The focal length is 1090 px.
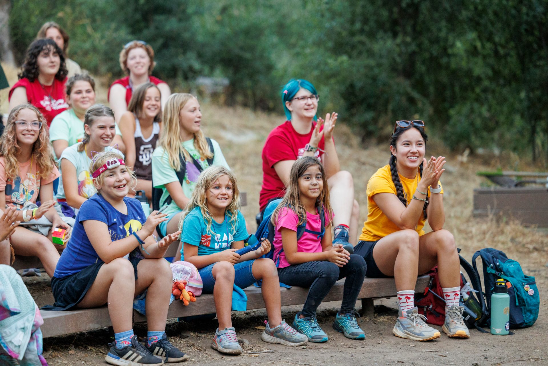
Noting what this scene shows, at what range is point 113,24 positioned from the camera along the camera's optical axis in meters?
22.4

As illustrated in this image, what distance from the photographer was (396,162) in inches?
303

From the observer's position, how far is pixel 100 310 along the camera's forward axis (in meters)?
5.93

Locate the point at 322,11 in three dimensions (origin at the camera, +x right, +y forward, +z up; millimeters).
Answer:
(938, 20984, 3280)

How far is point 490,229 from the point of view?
12.8 meters

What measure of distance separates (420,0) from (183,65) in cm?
678

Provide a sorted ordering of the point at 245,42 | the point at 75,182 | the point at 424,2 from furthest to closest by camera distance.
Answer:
the point at 245,42 → the point at 424,2 → the point at 75,182

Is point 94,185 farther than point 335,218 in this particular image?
No

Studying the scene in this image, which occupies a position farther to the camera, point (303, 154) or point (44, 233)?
point (303, 154)

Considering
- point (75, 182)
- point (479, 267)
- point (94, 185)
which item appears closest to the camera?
point (94, 185)

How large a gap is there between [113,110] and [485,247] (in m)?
5.03

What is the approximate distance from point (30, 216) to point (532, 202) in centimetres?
771

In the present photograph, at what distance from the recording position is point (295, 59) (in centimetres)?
2466

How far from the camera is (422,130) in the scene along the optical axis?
7559mm

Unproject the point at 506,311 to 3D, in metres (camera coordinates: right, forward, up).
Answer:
(1.55, 7.28, -0.85)

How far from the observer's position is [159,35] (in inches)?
940

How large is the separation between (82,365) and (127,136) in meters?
3.80

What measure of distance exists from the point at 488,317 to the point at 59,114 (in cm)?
398

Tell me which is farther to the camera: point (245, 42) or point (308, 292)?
point (245, 42)

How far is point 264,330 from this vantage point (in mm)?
7094

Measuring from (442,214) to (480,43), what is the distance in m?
13.2

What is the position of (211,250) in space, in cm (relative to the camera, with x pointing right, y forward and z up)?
(-39, 686, -42)

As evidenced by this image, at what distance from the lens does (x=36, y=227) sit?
7172 mm
